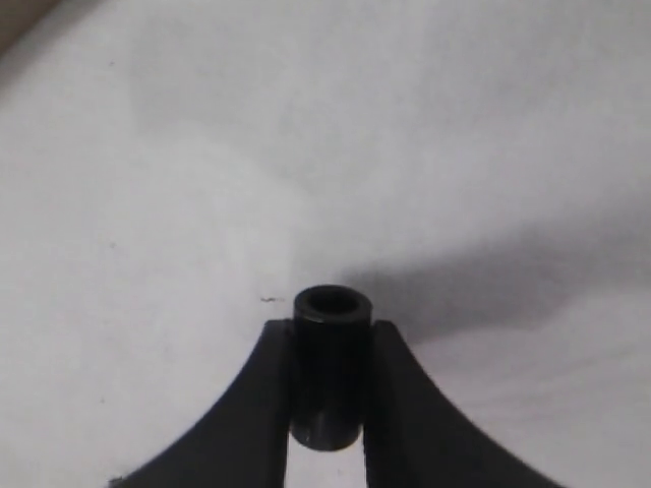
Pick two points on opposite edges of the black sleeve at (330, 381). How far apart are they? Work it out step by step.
Physical size: about 3.7 cm
Endpoints: (330, 451), (332, 285)
Size in the image = sqrt((332 - 330)^2 + (451 - 285)^2) = 166 px
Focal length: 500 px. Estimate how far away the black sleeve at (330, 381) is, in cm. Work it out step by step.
Distance = focal length * physical size / size in the image = 500 * 3.7 / 166 = 11.1 cm
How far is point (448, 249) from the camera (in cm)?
12.0
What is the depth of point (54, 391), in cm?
17.2
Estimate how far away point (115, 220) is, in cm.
14.4
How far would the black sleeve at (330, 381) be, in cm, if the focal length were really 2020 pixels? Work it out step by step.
Distance = focal length * physical size / size in the image = 2020 * 3.7 / 166 = 45.0 cm
